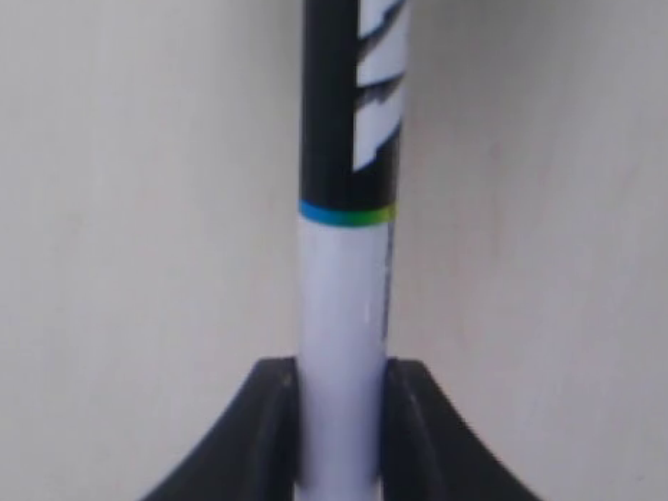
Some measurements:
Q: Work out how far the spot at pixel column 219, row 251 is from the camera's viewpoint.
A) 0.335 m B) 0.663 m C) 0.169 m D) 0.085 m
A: C)
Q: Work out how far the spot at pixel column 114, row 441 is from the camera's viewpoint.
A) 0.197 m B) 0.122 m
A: A)
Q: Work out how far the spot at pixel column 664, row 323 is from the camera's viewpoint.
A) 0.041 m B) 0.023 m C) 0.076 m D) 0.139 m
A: D)
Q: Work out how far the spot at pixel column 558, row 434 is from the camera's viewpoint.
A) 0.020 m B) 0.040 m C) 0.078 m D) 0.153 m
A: D)
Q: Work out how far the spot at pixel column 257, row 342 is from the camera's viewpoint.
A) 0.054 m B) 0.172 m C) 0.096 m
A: B)
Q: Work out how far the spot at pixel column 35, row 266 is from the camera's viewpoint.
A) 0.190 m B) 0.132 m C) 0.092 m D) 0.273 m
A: A)
